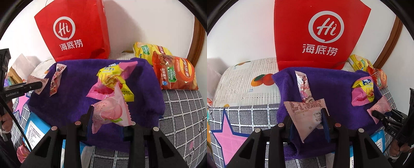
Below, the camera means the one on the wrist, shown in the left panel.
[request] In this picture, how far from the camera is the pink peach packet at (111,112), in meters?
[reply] 0.086 m
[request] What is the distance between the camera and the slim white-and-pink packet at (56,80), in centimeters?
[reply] 22.0 cm
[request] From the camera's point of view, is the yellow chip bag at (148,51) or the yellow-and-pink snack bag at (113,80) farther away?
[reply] the yellow chip bag
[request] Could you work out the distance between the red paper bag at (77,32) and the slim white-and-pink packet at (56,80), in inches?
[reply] 6.3 in
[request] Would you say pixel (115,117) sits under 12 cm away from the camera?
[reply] yep
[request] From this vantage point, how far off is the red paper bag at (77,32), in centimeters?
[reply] 17.7 cm
